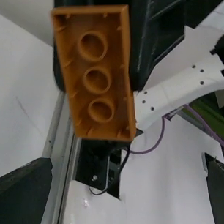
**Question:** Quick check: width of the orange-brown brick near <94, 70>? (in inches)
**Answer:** 1.2 in.

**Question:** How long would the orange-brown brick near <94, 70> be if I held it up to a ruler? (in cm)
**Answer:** 6.3 cm.

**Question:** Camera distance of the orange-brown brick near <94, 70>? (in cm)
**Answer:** 13.3 cm.

